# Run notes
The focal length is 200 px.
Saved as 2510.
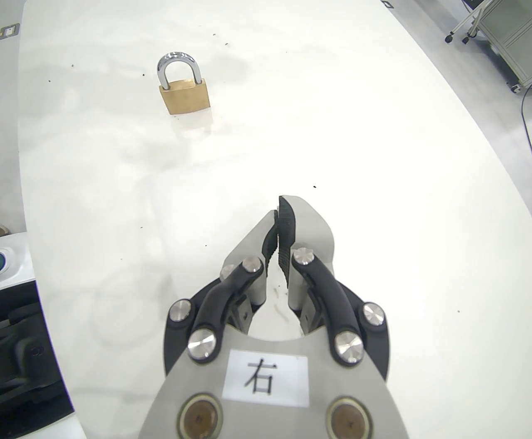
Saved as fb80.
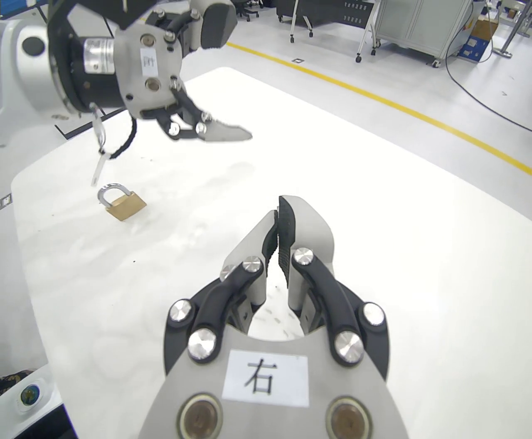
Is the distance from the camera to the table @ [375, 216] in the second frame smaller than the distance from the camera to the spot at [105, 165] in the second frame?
yep

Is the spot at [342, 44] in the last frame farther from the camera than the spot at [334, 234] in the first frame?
yep

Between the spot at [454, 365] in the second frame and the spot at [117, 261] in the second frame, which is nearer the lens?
the spot at [454, 365] in the second frame

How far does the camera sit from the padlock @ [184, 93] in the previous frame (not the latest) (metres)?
0.20 m

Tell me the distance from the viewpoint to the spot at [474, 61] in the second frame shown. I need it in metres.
2.43 m

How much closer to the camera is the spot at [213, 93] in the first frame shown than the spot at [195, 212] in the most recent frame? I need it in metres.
0.07 m

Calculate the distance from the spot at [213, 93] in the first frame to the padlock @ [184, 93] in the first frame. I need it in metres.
0.05 m

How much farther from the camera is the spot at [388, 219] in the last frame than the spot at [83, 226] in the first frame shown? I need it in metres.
0.11 m

